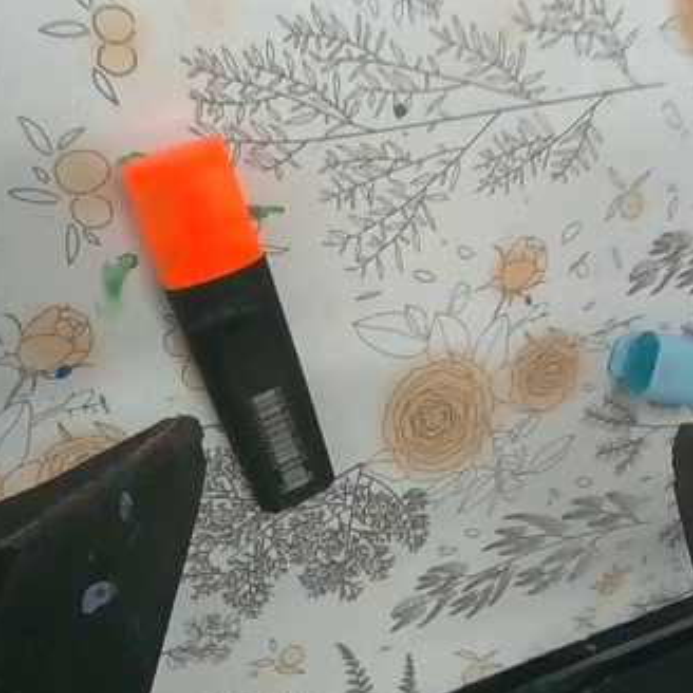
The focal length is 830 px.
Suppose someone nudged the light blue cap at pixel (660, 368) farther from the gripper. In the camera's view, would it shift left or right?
right

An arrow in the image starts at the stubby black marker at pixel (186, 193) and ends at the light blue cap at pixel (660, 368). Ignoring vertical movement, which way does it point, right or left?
right

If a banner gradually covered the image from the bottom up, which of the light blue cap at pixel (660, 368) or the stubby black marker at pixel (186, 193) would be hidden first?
the light blue cap

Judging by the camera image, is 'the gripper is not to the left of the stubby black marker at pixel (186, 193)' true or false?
true

